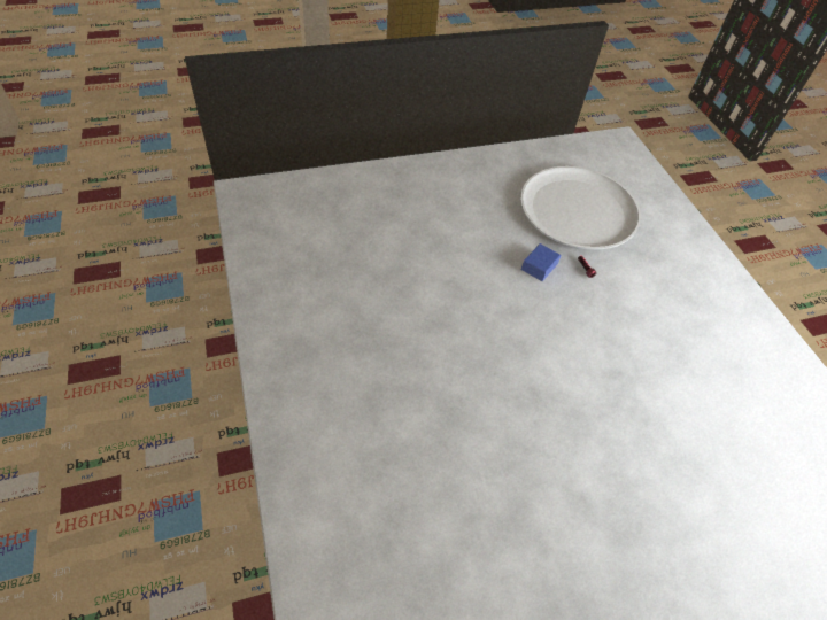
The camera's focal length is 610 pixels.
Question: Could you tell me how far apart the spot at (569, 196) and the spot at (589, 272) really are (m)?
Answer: 0.190

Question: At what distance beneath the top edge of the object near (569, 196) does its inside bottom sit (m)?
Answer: 0.013

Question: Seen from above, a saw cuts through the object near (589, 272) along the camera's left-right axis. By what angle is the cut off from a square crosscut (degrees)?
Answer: 26

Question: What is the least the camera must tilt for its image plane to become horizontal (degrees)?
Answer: 38

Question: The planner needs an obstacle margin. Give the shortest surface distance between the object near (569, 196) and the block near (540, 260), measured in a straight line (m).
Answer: 0.031

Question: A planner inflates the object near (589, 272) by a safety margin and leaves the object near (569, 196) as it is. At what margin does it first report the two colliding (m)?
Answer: 0.014

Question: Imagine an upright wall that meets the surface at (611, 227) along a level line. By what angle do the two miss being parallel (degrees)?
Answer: 90

